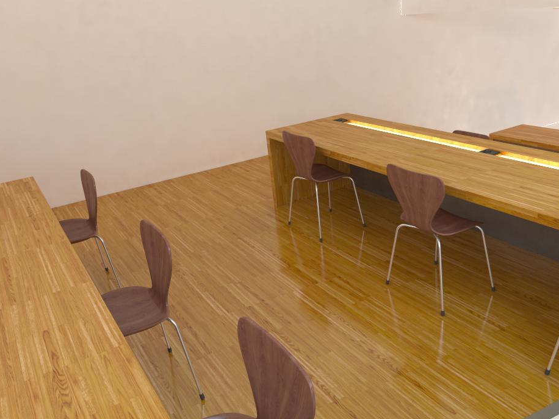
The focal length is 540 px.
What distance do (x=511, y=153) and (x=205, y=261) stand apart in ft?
6.32

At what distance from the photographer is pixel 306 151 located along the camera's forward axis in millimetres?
3427

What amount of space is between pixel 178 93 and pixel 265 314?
2982 mm

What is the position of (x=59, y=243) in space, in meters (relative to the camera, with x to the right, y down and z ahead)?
(-0.96, 0.15, 2.39)

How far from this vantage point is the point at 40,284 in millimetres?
2017

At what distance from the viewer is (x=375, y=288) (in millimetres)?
2925

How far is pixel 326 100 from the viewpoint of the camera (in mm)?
5970

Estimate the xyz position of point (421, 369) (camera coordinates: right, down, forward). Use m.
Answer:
(0.60, 0.67, 2.26)

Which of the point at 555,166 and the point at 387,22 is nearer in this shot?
the point at 555,166

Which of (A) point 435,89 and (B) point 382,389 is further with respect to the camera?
(A) point 435,89

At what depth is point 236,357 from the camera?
8.12 ft

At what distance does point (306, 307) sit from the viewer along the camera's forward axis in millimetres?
2813

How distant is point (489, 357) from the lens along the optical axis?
228 cm

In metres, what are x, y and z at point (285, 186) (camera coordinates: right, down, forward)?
(0.05, -0.18, 4.25)

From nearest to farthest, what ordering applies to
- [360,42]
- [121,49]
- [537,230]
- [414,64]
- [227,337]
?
[227,337]
[537,230]
[121,49]
[360,42]
[414,64]

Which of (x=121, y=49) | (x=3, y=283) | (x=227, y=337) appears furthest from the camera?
(x=121, y=49)

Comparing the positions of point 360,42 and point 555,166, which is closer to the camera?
point 555,166

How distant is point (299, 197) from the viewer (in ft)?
14.3

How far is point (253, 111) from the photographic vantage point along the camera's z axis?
5.56m

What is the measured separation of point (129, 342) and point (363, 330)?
1.15 metres

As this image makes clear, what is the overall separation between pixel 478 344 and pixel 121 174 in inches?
145

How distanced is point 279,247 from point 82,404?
2254 mm

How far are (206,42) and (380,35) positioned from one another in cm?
211
